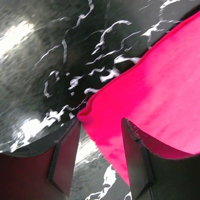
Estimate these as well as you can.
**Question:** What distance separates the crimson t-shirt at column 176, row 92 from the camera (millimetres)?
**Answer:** 167 millimetres, roughly.

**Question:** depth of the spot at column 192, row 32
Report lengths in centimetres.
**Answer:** It's 14.9 centimetres away.

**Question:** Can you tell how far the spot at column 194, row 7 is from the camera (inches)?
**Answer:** Approximately 5.7 inches.

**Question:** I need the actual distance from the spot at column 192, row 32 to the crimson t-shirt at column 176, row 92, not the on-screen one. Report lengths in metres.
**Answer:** It comes to 0.058 metres.

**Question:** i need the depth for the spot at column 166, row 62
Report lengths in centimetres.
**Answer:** 15.2 centimetres, roughly.

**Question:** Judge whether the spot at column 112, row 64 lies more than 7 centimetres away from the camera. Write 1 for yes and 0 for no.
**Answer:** 1

